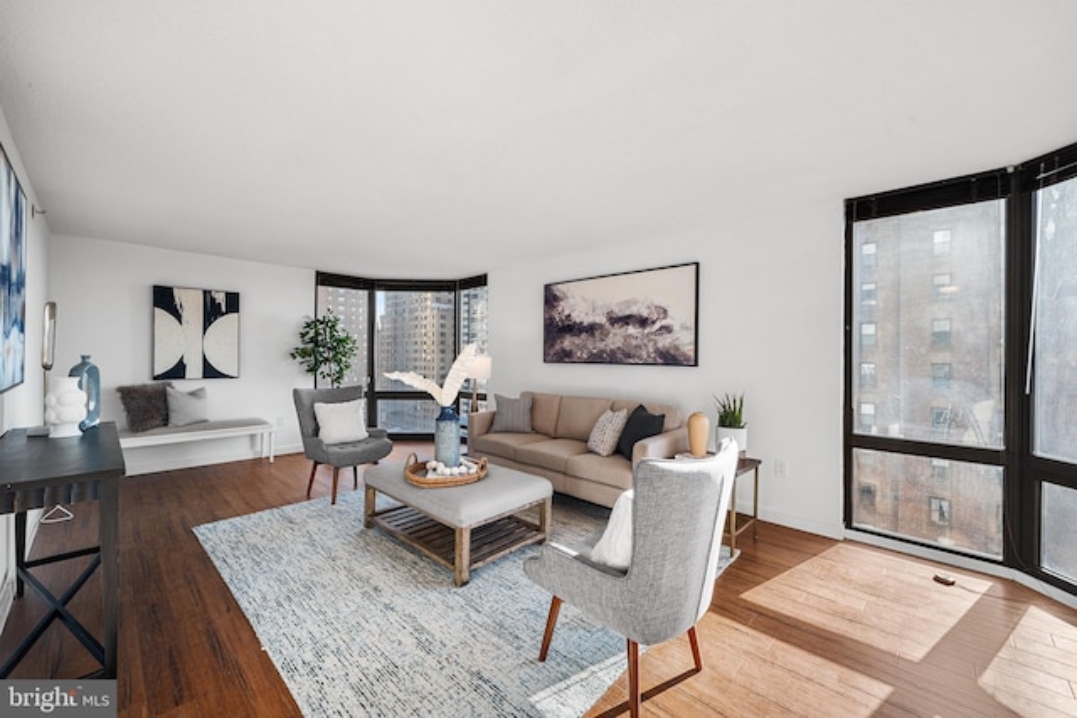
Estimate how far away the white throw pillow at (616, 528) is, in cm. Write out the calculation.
Edge pixels: (632, 489), (596, 563)
Physical span ~ 30.4 cm
Span in pixels = sqrt((632 - 596)**2 + (563 - 489)**2) = 82 px
Focal length ~ 460 px
Depth = focal length * physical span / span in pixels = 460 * 30.4 / 82 = 170.5 cm
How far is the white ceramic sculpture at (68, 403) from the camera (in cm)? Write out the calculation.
Edge pixels: (65, 376), (65, 438)
Physical span ~ 28.7 cm
Span in pixels = 438 - 376 = 62 px
Depth = focal length * physical span / span in pixels = 460 * 28.7 / 62 = 212.9 cm
